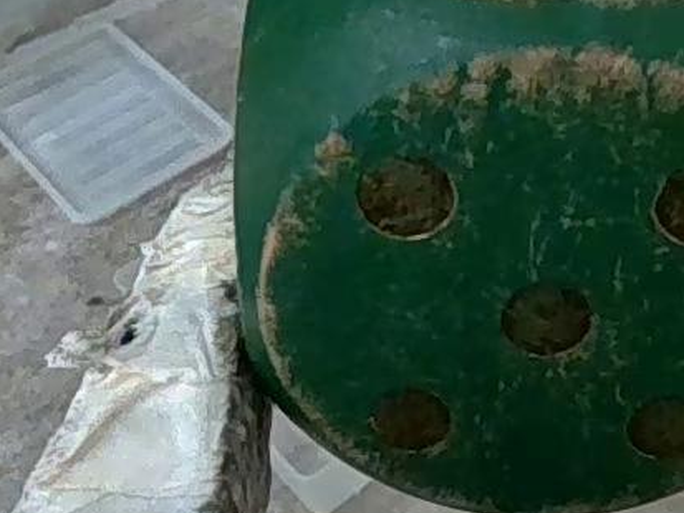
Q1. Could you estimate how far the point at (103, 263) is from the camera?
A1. Somewhere near 101.4 cm.

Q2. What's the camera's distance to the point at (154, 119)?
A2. Roughly 114.4 cm from the viewpoint.

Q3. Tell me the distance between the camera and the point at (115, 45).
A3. It's about 123.6 cm away.

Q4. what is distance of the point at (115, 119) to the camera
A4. Roughly 115.0 cm.

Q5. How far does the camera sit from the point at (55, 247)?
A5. Somewhere near 103.4 cm.

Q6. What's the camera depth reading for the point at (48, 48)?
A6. About 124.7 cm from the camera.

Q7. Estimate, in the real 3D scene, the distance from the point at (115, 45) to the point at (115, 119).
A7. 13.0 cm

